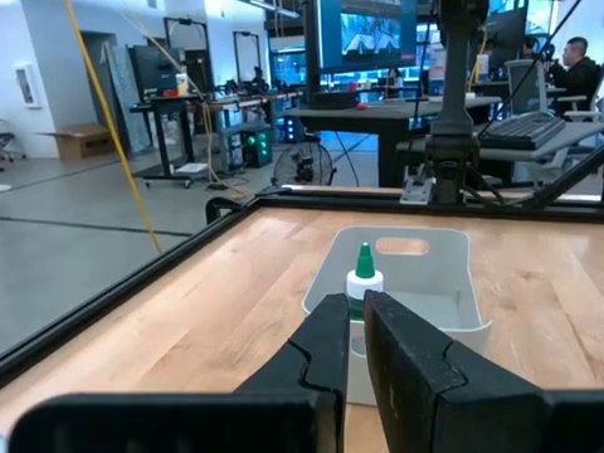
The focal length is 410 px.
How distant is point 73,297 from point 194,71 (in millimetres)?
3094

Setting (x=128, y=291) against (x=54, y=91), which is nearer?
(x=128, y=291)

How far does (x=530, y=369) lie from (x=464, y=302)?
80mm

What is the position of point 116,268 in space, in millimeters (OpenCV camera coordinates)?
(-1196, 273, 2656)

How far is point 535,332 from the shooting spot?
0.387m

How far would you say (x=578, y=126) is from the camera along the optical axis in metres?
1.180

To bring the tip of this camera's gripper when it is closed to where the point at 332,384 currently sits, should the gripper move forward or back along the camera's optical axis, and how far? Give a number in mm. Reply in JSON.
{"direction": "back", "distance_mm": 49}

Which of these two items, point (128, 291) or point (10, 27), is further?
point (10, 27)

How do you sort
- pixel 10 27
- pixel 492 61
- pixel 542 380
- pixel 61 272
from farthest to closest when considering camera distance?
pixel 10 27
pixel 492 61
pixel 61 272
pixel 542 380

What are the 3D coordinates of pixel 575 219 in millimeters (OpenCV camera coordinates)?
(451, -11, 654)

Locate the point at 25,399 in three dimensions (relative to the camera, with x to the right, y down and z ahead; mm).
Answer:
(-237, 148, 351)

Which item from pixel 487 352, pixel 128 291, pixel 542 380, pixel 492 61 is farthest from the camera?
pixel 492 61

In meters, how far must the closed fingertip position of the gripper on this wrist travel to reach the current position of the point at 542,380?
0.306

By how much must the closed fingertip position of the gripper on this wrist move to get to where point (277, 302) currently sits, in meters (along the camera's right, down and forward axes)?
(-0.042, 0.069, 0.372)

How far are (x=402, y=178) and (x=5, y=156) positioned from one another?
6.800m

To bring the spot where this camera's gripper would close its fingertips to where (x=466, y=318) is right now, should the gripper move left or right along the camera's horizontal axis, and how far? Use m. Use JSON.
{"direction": "right", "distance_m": 0.139}

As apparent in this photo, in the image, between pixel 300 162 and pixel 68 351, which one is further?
pixel 300 162

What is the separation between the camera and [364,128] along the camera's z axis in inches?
46.76

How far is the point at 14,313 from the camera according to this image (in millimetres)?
2177

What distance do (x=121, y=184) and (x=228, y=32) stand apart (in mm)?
2360

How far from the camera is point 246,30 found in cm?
525.0

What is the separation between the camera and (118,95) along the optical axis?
507.1 cm

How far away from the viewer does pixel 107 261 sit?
2.779 metres

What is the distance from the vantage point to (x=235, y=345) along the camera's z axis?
15.95 inches

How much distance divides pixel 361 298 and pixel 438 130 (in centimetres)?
47.9

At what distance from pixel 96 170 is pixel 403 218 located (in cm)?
564.3

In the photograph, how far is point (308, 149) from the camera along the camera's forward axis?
3.720 meters
